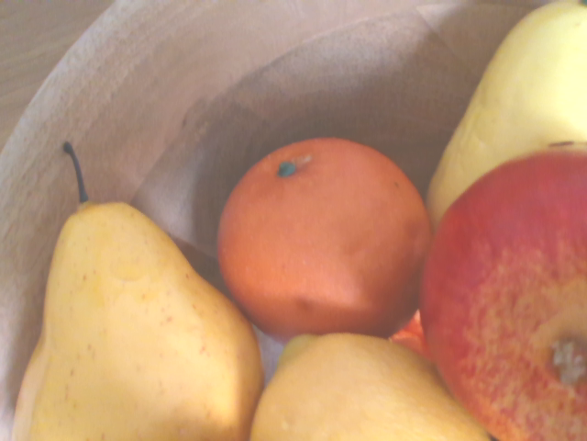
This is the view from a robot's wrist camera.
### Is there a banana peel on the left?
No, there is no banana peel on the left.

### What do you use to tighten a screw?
A screwdriver

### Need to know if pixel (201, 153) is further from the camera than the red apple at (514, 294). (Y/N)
Y.

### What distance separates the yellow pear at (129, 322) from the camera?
Approximately 146 millimetres.

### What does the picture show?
A close view of a wooden bowl holding an orange citrus fruit, a red apple and some yellow fruit, including a pear with a dark stem.

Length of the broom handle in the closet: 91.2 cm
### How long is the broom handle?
The broom handle is 91.2 cm long.

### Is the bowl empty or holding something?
The bowl is holding several pieces of fruit.

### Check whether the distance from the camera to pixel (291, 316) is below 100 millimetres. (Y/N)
N.

